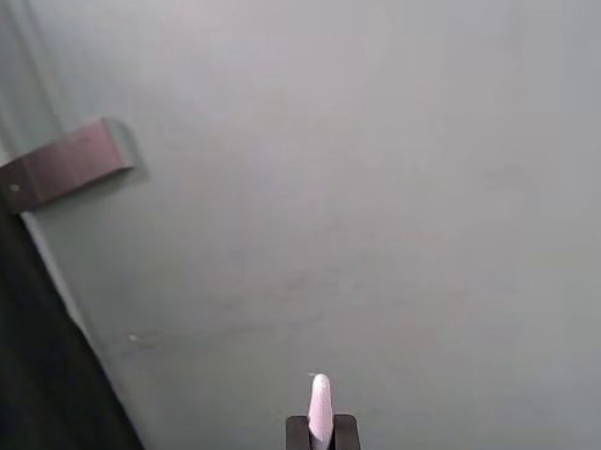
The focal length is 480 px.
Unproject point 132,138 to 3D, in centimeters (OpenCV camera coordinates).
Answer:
(-27.8, -14.3, 79.7)

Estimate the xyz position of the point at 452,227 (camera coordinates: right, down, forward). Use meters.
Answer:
(0.219, 0.004, 0.700)

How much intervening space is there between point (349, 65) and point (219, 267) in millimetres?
384

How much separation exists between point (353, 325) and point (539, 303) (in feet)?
0.902

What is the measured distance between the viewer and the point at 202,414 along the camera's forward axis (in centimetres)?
90.1

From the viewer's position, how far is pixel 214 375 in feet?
2.859

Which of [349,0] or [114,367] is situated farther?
[114,367]

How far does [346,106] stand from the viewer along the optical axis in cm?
69.8

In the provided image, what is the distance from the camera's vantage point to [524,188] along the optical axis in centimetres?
66.3

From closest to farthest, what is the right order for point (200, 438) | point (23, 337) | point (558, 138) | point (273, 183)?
point (558, 138)
point (273, 183)
point (23, 337)
point (200, 438)

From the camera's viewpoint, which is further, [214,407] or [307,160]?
[214,407]

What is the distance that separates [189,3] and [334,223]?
0.391 m

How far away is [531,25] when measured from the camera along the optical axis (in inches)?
24.30

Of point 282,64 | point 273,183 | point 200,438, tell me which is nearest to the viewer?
point 282,64

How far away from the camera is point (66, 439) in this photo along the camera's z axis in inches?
34.62

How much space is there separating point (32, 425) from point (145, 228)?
42.5 centimetres

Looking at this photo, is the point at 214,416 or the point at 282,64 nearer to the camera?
the point at 282,64

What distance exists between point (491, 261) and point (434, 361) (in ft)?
0.605

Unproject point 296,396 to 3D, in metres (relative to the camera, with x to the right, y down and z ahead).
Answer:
(-0.007, 0.305, 0.835)

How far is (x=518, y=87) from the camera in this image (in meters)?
0.637

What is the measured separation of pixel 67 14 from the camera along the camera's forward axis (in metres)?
0.770

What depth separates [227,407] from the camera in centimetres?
88.1

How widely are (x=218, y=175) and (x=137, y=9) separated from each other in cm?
27.7
